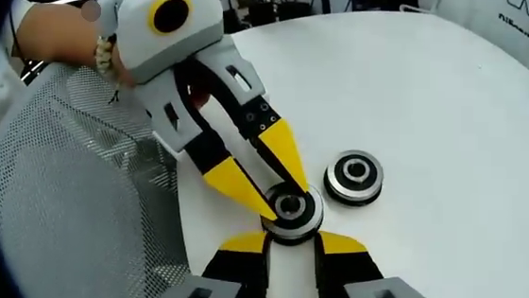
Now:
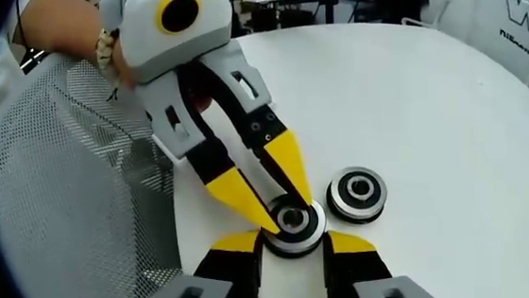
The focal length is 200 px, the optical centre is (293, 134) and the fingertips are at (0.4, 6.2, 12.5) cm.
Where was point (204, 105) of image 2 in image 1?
[202, 101]
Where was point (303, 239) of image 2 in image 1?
[300, 225]
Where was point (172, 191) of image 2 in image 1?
[176, 186]
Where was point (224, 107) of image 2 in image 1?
[221, 101]
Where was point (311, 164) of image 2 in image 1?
[306, 151]
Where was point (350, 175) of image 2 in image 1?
[346, 158]
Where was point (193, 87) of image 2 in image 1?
[191, 84]
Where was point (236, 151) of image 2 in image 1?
[233, 142]
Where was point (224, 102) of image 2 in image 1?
[220, 96]
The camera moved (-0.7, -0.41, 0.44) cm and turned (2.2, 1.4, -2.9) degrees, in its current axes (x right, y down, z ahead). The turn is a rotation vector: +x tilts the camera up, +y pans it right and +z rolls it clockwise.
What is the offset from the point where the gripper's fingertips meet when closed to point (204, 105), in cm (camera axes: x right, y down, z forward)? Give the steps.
In image 1: (202, 101)
Lens distortion: small
With the camera's turn undone = (202, 101) rotated by (-2.2, -1.4, 2.9) degrees = (198, 104)
Shift in x = 198 - 204 = -6 px, too small to triangulate
Depth ≈ 16.0 cm
Right of the camera ≈ -7.7 cm
Down from the camera ≈ -2.5 cm
Offset = (right, down, depth) - fingertips = (-7.7, -2.5, 16.0) - (0.4, 6.2, 12.5) = (-8.1, -8.7, 3.5) cm
Between the fingers? no
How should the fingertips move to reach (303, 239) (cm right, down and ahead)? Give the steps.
In image 1: (300, 225)
Lens distortion: noticeable, but triangulation still works here
With the camera's turn undone = (300, 225) rotated by (-2.2, -1.4, 2.9) degrees = (290, 235)
Shift in x = 290 - 303 = -13 px
Pixels from centre = 290 - 293 = -3 px
Depth = (focal length · move right - pixels from centre · move ahead) / shift = (200 · (-0.7) - (-3) · 0.44) / (-13) = (-140 - (-1.32)) / (-13) = -138.68 / (-13) = 10.7 cm
Right of the camera ≈ 0.6 cm
Down from the camera ≈ 6.2 cm
Offset = (right, down, depth) - fingertips = (0.6, 6.2, 10.7) - (0.4, 6.2, 12.5) = (0.2, 0.0, -1.8) cm
Between the fingers? yes
